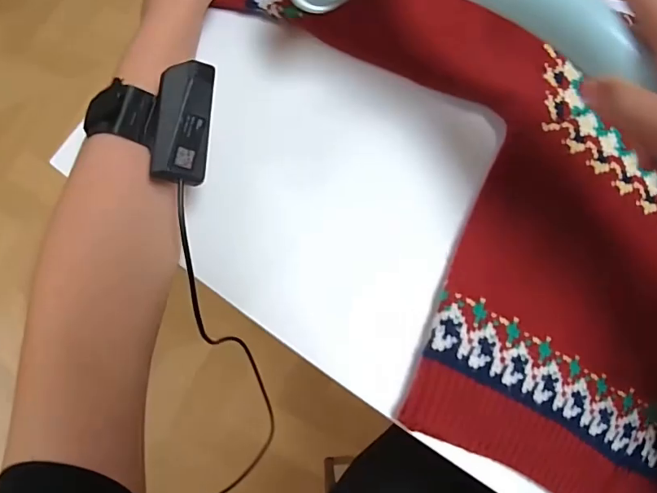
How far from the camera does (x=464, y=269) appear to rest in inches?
12.37

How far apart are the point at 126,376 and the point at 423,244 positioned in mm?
203

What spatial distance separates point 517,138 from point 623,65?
0.146m

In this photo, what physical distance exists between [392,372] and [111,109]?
240 millimetres

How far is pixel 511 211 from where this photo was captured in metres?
0.328

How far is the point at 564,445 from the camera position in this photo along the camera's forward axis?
284mm

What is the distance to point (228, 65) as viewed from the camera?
363mm

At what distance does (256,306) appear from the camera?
314 millimetres

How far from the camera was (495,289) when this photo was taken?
312 mm

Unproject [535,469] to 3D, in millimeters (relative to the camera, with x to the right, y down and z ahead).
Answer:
(138, 141, 280)

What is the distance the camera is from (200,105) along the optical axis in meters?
0.274

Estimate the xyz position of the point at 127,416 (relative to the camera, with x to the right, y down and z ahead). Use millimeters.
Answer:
(-112, 97, 255)

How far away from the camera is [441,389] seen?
288mm

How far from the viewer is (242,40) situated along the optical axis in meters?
0.368

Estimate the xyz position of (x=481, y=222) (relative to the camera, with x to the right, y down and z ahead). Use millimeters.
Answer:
(103, -16, 325)

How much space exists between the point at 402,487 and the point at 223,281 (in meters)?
0.243
